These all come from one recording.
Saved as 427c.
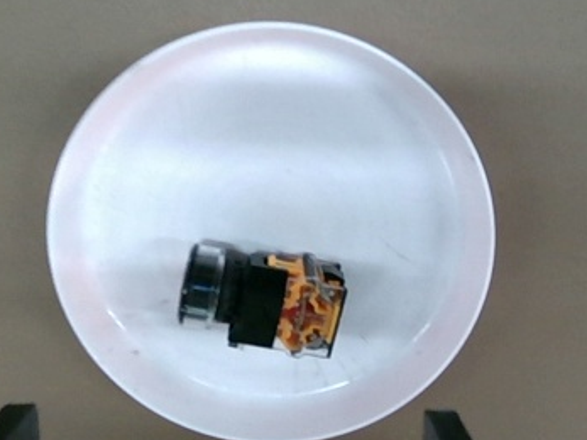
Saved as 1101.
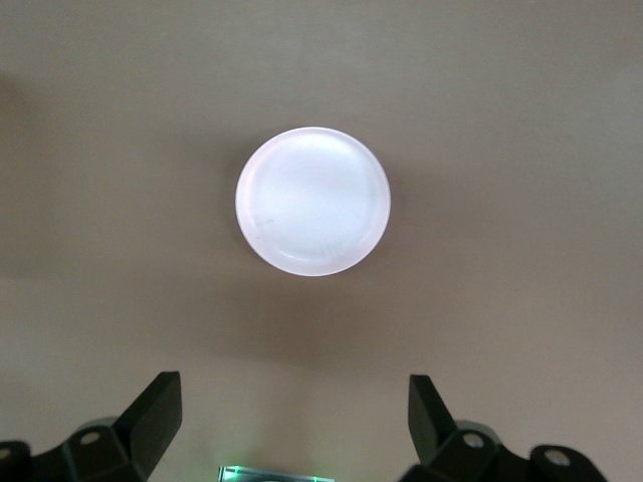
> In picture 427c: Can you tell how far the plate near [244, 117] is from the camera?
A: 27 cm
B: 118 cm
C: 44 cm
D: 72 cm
A: 27 cm
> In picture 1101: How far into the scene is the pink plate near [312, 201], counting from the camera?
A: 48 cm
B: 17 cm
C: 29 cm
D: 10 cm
A: 48 cm
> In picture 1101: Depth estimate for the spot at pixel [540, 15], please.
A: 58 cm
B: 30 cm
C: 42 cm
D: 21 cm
C: 42 cm
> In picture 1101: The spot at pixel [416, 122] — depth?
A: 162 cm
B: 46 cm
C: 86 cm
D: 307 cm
B: 46 cm
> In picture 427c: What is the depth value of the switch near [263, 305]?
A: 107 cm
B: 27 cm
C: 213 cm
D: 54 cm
B: 27 cm
